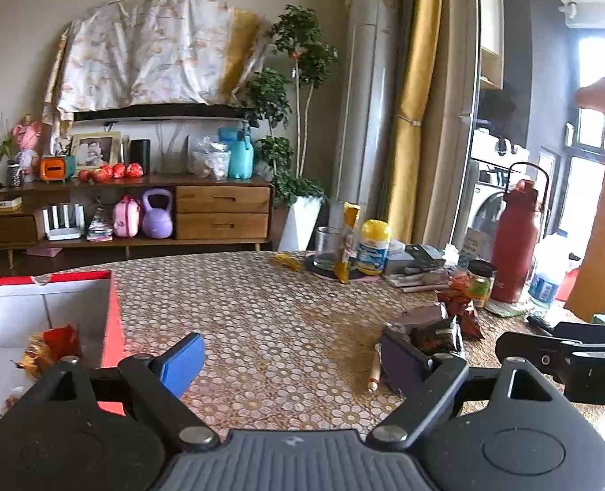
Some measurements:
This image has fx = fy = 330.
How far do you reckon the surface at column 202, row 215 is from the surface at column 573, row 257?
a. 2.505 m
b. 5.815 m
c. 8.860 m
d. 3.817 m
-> a
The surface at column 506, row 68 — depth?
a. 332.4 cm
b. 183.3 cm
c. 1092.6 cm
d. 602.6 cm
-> b
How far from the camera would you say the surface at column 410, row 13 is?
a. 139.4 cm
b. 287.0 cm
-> a
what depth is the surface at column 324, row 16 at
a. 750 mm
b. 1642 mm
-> b
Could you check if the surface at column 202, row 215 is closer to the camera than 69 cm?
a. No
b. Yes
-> a
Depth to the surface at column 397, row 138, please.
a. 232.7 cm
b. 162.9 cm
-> b
